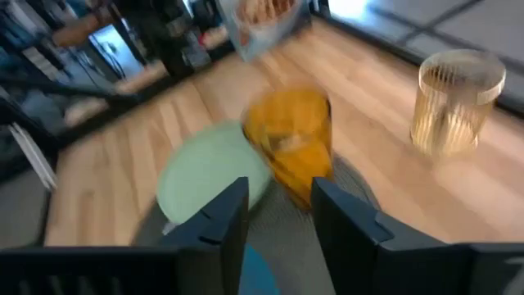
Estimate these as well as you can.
Moving forward 5.6 in along where it's aimed, does the hand stay short of the pale green plate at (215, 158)? yes
How far left or right of the fingertips is the pale green plate? Answer in a sentence. Centering the tool tip on the pale green plate calls for a sideways translation of 3.6 in left.
